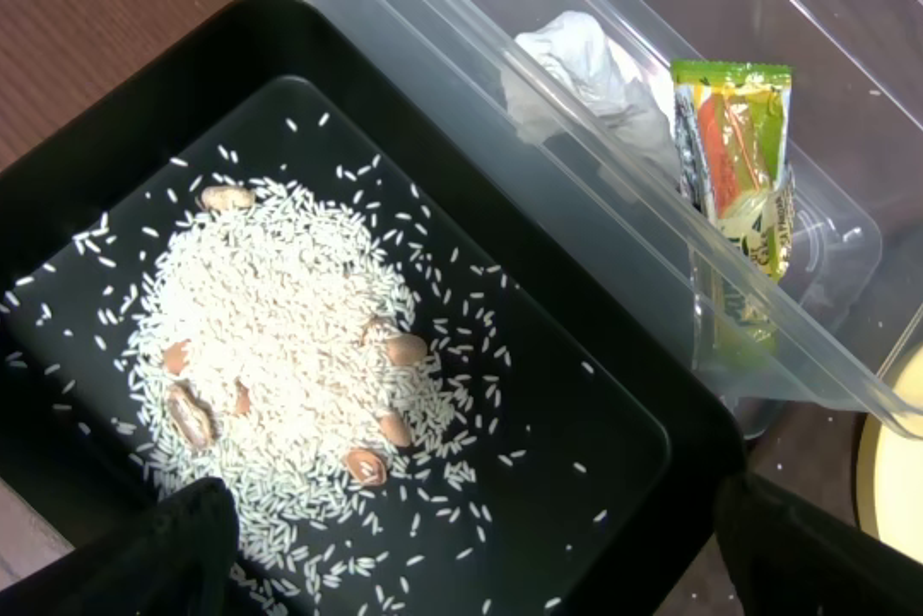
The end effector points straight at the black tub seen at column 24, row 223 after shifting 16.5 cm left and 1.2 cm up.
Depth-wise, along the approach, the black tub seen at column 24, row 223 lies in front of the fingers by 12.5 cm.
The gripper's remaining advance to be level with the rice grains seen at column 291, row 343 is 12.6 cm.
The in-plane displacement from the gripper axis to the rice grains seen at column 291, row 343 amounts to 7.3 cm left and 4.0 cm down.
